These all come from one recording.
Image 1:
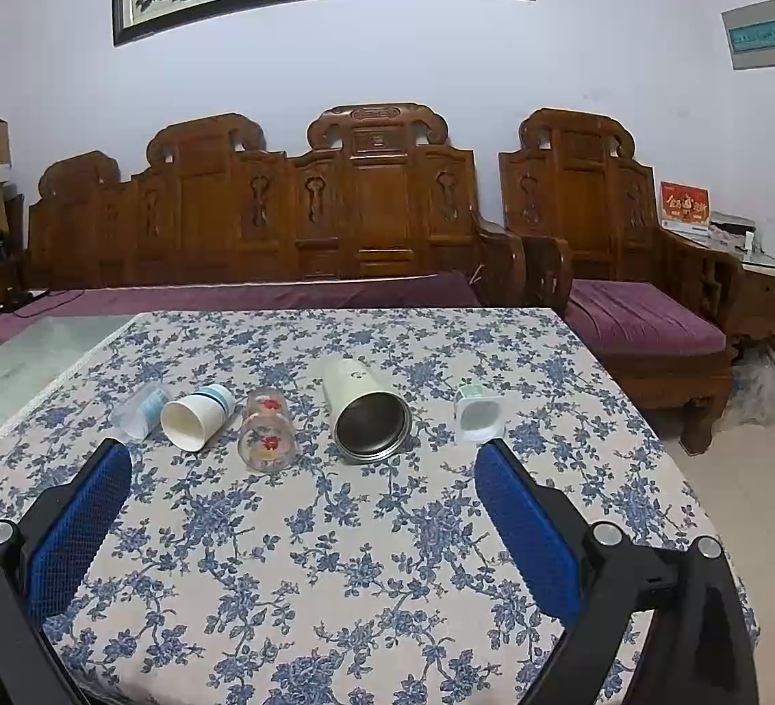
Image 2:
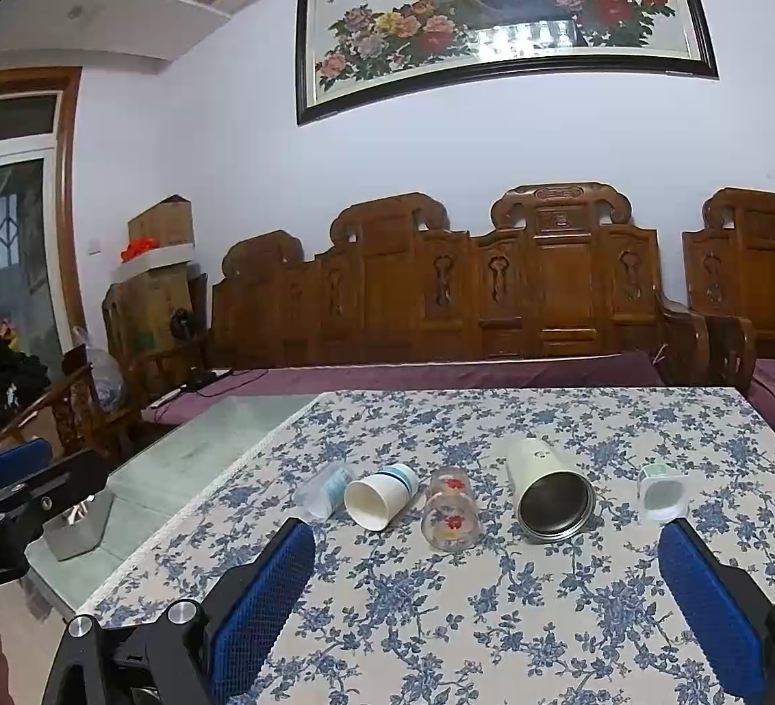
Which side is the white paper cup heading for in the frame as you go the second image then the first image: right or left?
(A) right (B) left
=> B
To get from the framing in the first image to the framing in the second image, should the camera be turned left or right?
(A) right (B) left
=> B
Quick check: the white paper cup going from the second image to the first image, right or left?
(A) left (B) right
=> A
